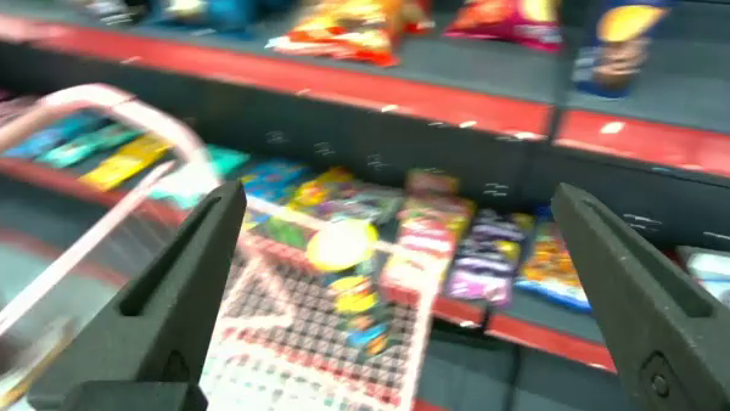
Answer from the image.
| estimated depth of point (273,120) | 100cm |
| point (414,221) camera depth | 83cm |
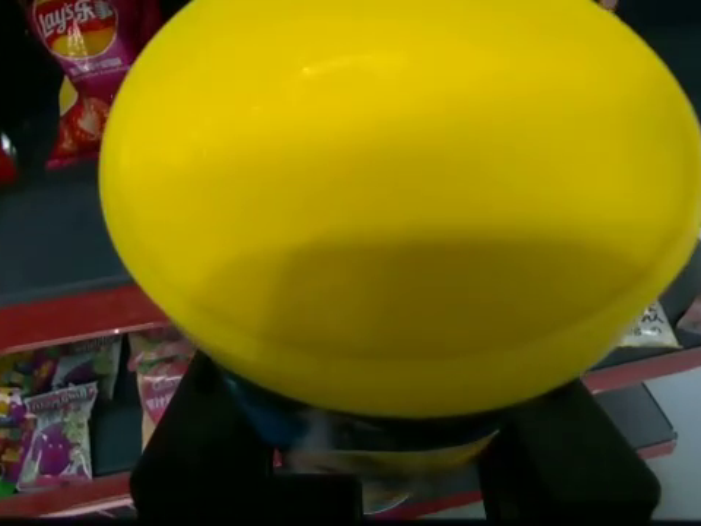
| estimated depth of point (85,238) | 41cm |
| point (88,271) camera depth | 38cm |
